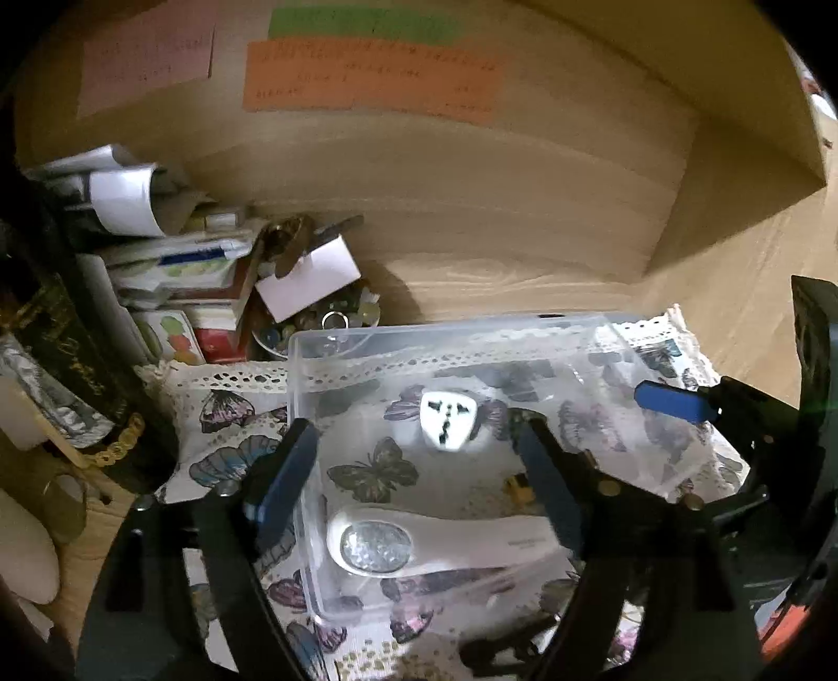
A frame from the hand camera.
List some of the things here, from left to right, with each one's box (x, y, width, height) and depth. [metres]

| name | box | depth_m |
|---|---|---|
| book | [108, 257, 128, 35] | 0.130 |
| book | [132, 309, 73, 57] | 0.162 |
| butterfly print cloth | [146, 307, 602, 374] | 0.196 |
| blue pen | [158, 247, 68, 19] | 0.154 |
| book | [194, 325, 47, 38] | 0.185 |
| book | [212, 335, 40, 30] | 0.202 |
| clear plastic container | [288, 315, 424, 310] | 0.250 |
| white handheld device | [326, 504, 234, 74] | 0.136 |
| white handheld device | [419, 391, 59, 61] | 0.206 |

